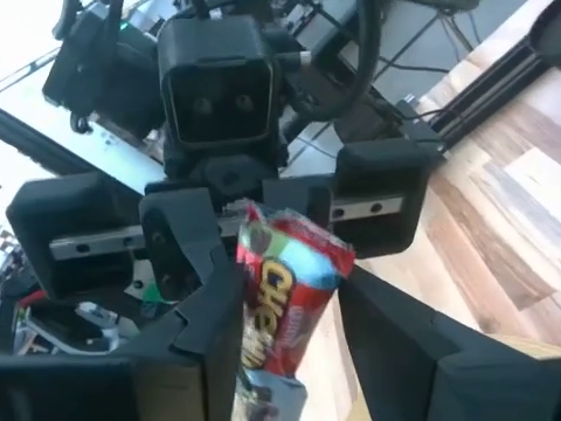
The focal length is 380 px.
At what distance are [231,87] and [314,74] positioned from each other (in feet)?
1.394

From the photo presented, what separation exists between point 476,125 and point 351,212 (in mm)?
515

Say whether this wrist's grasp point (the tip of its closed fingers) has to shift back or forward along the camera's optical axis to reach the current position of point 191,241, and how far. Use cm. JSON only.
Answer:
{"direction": "forward", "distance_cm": 4.1}

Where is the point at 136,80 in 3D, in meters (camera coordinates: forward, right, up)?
(0.211, -0.082, 0.074)

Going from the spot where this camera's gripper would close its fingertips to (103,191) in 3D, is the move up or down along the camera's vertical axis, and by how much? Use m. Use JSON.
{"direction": "up", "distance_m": 0.028}

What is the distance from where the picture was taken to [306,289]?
9.5cm

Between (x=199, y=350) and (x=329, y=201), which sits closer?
(x=199, y=350)

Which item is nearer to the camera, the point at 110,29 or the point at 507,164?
the point at 110,29

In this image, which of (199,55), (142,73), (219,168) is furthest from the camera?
(142,73)

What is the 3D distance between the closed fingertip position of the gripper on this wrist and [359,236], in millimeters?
107

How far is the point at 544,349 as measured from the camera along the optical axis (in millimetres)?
378

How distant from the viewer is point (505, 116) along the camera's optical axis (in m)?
0.577

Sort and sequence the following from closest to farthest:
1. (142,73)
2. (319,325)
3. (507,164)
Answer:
(142,73)
(507,164)
(319,325)

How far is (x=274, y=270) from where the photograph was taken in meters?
0.097

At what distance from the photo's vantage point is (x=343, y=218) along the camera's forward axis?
191 mm

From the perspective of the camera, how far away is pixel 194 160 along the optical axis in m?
0.183

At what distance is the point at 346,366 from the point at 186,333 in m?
0.533

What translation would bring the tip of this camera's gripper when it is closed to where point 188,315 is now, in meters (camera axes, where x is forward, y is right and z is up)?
(-0.038, -0.021, 0.000)

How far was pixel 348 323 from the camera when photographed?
0.098m

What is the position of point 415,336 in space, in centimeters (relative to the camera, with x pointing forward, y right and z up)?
(6.7, 2.3, -2.2)

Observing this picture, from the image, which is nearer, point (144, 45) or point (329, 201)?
point (329, 201)

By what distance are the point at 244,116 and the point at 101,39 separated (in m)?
0.098

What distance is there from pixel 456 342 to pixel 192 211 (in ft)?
0.374

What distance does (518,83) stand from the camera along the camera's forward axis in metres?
0.577

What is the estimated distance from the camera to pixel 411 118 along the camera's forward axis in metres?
0.685

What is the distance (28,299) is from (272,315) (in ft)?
9.030

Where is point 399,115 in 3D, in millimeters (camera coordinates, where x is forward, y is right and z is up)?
(629, 190, 154)
